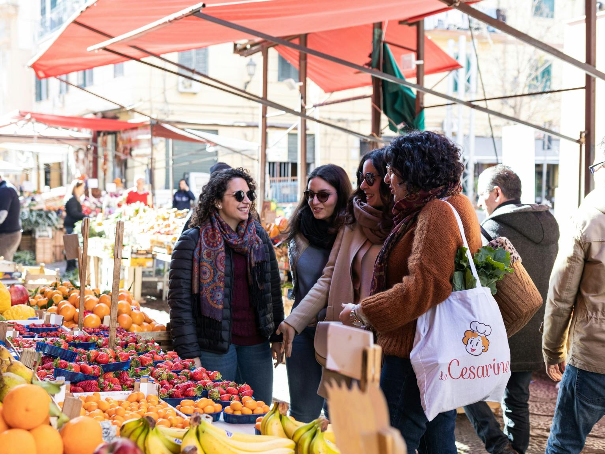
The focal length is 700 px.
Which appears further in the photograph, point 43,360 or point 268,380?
point 268,380

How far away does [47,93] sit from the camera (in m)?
28.8

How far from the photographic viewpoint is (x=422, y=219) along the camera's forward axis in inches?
101

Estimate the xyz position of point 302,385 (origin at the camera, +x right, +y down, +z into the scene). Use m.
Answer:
(0.00, 0.84, 3.70)

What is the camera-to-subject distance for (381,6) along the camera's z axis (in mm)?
5090

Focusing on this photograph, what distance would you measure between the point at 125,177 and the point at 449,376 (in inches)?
905

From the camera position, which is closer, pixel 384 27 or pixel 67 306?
pixel 67 306

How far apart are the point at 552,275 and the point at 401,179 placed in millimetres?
927

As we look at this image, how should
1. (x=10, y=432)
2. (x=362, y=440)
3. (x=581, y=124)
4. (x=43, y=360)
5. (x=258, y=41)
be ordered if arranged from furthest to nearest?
(x=258, y=41) > (x=581, y=124) > (x=43, y=360) > (x=10, y=432) > (x=362, y=440)

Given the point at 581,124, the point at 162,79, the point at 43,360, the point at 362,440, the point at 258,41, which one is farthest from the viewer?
the point at 162,79

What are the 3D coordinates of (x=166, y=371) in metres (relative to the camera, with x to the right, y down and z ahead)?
(-0.62, 0.66, 3.18)

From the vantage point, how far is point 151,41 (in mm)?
6604

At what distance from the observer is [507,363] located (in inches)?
102

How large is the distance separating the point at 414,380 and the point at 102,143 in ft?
77.9

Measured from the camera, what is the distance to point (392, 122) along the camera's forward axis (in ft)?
22.6

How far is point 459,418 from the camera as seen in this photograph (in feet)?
16.4

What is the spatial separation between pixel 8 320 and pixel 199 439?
2.53 metres

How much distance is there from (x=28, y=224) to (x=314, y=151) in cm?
1187

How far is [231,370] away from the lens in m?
3.71

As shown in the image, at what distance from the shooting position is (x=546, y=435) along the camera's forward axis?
4619 mm

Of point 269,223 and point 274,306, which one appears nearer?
point 274,306

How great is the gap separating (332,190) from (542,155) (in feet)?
72.4

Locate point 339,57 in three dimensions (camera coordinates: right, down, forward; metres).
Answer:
(0.48, -2.20, 9.14)
